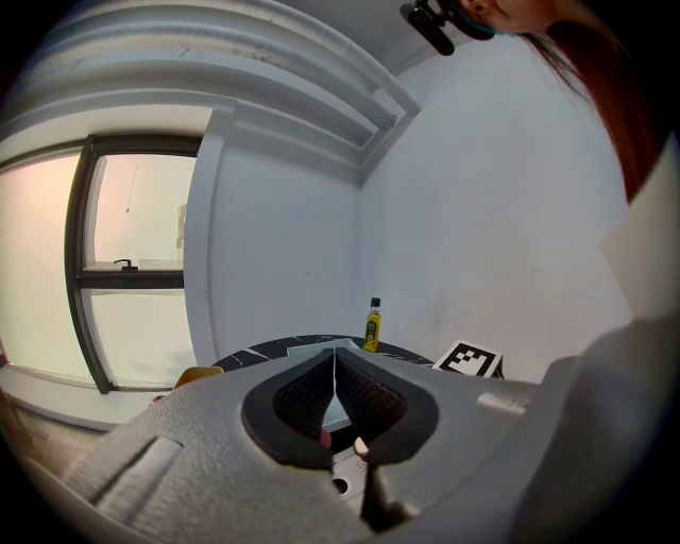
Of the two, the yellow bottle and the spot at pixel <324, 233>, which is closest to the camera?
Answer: The yellow bottle.
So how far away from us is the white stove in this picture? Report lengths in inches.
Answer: No white stove visible.
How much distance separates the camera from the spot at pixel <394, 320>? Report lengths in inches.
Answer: Around 36.9 inches.
